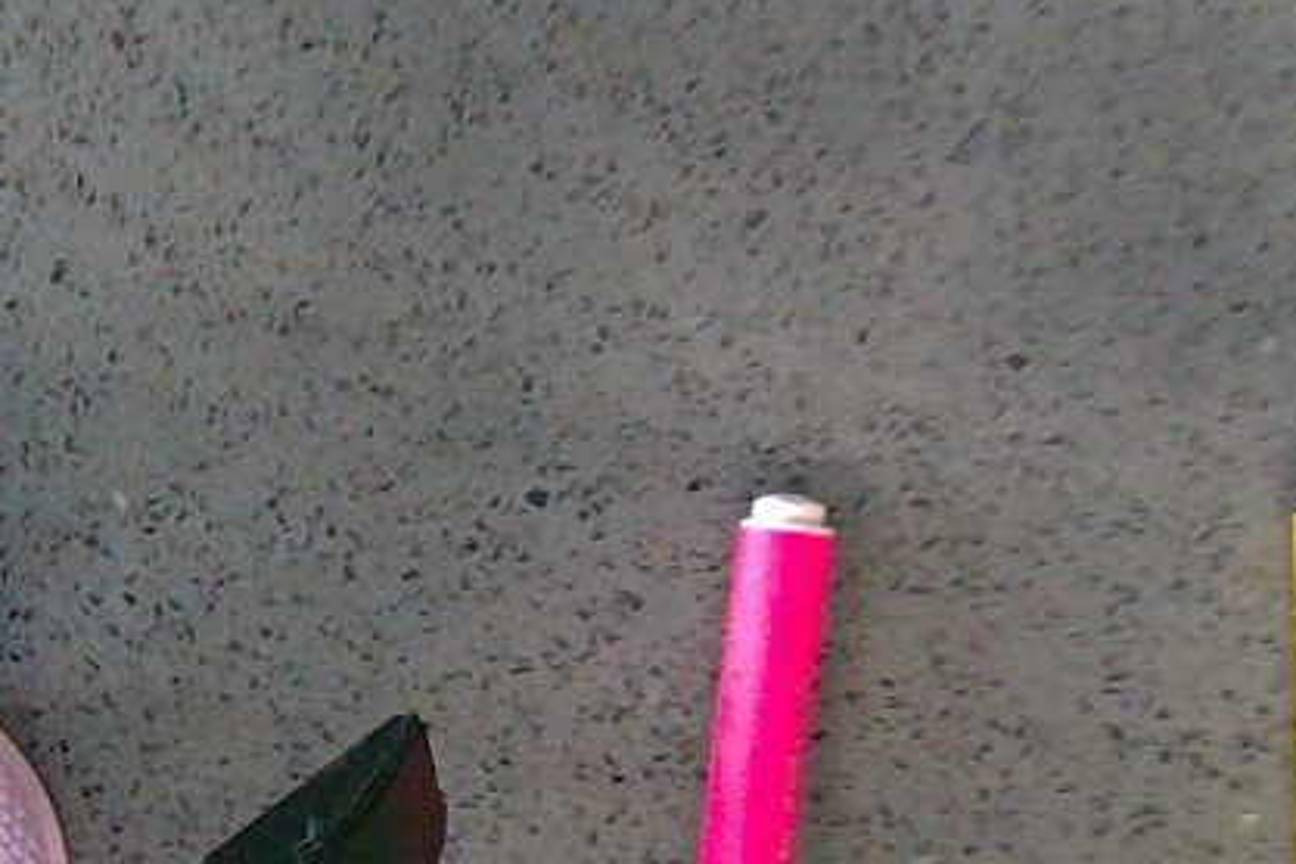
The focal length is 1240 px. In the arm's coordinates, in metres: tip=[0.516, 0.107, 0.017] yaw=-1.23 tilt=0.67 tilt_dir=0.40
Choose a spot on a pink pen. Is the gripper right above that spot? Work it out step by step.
Pink pen: at (775, 623)
Spot straight below the gripper: (893, 711)
Offset right in the image ≈ -0.019 m
Offset up in the image ≈ 0.014 m
Image right, in the arm's axes = (cos(yaw), sin(yaw)) = (cos(-1.23), sin(-1.23)) = (0.334, -0.942)
Image up, in the arm's axes = (-sin(yaw), cos(yaw)) = (0.942, 0.334)
Move = offset right * image right + offset up * image up = -0.019 * (0.334, -0.942) + 0.014 * (0.942, 0.334) = (0.007, 0.023) m
New position = tip + move = (0.516, 0.107) + (0.007, 0.023) = (0.523, 0.130) m
Distance to move = sqrt(0.007^2 + 0.023^2) = 0.024 m
Lined up (within 0.02 m)? 0.024 >= 0.02, so no
